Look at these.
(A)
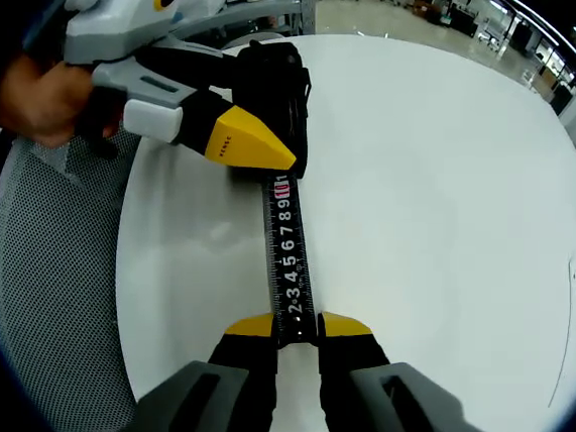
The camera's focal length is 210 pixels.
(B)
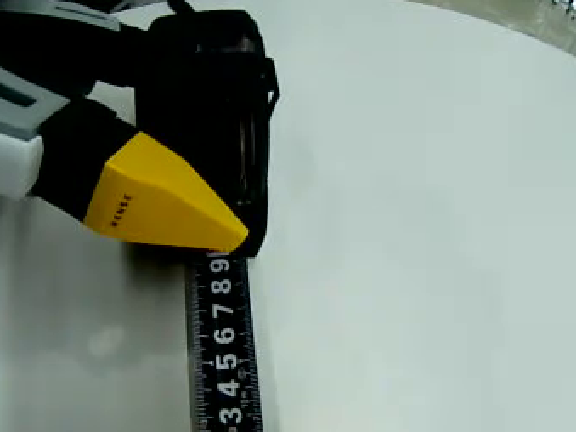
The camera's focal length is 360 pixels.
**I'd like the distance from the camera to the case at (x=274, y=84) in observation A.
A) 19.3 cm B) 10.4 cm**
B) 10.4 cm

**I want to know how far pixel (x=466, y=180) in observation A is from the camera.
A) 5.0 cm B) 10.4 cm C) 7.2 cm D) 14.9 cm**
D) 14.9 cm

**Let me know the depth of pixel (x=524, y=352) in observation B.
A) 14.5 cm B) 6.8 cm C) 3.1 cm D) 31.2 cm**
A) 14.5 cm

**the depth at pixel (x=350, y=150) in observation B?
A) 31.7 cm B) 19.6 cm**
B) 19.6 cm

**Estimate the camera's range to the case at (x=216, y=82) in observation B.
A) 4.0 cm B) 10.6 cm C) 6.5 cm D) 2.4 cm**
B) 10.6 cm

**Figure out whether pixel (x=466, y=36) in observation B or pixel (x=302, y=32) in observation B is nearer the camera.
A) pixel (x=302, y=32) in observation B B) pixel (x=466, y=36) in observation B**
A) pixel (x=302, y=32) in observation B

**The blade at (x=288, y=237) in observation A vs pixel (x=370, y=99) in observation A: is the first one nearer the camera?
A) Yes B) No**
A) Yes

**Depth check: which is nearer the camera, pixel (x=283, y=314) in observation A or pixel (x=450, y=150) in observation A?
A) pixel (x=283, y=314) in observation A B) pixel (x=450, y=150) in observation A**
A) pixel (x=283, y=314) in observation A

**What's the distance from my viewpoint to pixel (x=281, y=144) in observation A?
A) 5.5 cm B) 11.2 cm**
B) 11.2 cm

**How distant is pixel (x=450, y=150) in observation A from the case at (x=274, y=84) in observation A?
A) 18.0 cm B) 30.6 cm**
A) 18.0 cm

